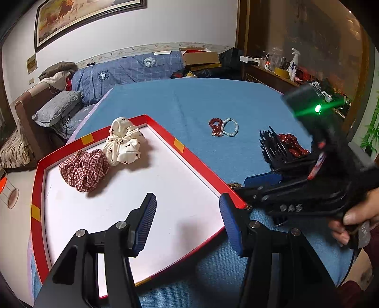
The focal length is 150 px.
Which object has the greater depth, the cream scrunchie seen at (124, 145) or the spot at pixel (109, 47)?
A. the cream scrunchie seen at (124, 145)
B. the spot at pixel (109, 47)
B
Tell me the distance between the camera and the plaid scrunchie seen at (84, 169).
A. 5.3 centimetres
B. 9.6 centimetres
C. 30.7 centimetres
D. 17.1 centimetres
D
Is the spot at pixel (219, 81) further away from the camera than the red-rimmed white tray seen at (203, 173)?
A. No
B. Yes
B
